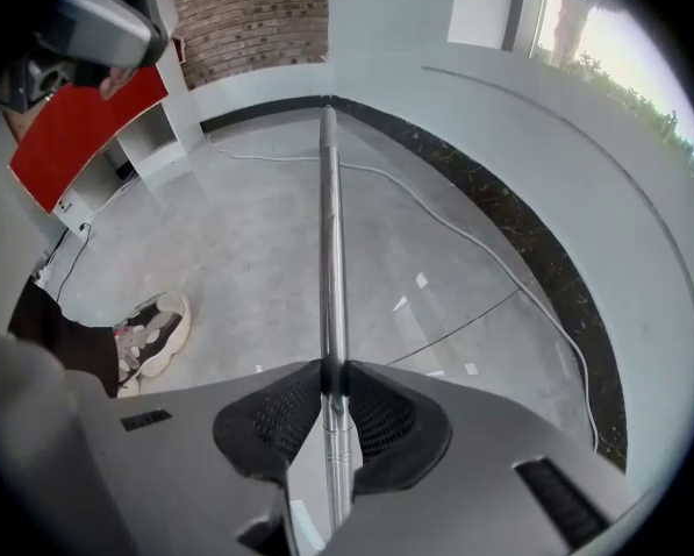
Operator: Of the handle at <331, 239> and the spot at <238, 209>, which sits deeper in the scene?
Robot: the spot at <238, 209>
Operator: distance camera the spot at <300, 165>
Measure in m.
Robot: 0.443 m
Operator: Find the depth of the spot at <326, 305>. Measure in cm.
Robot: 12.2 cm
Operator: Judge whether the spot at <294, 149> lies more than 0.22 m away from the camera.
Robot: yes
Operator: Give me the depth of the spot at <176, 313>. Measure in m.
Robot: 0.190 m
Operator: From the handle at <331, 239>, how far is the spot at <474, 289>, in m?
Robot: 0.270 m
